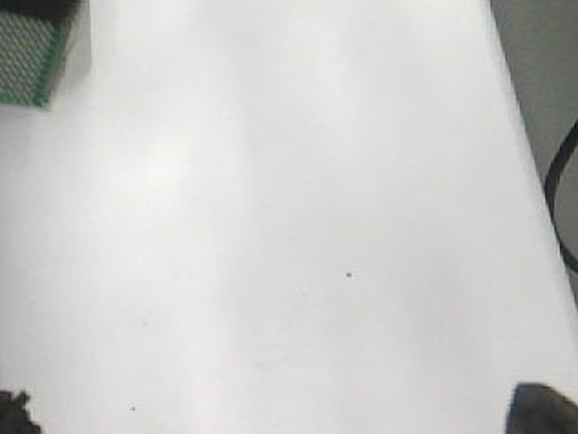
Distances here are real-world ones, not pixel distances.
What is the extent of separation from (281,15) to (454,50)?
0.075m

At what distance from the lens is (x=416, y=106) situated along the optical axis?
0.371 metres

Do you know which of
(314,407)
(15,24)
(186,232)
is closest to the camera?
(15,24)

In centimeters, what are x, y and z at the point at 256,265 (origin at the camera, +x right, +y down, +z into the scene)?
(-1.2, 1.8, 33.4)

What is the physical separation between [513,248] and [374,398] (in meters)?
0.081

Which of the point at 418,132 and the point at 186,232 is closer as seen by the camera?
the point at 186,232

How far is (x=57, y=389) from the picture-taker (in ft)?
1.009

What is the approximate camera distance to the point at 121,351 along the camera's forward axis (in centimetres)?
31.5

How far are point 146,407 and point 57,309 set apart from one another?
50 mm

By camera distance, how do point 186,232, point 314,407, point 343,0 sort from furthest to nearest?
1. point 343,0
2. point 186,232
3. point 314,407

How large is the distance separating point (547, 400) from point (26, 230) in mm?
263

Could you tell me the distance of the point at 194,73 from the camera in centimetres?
37.2

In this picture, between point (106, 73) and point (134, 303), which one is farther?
point (106, 73)

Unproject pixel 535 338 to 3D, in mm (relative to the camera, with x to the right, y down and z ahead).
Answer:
(89, 44, 328)

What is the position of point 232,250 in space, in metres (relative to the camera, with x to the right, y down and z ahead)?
(-0.021, 0.013, 0.336)

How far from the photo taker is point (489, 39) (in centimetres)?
39.0

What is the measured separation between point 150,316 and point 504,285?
13.2 cm

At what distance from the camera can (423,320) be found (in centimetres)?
32.8

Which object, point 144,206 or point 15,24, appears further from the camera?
point 144,206

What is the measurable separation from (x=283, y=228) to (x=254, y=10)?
0.106 metres

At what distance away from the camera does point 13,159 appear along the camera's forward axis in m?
0.348

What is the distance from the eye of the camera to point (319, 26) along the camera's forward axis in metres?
0.387

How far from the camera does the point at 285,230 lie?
34.1 centimetres
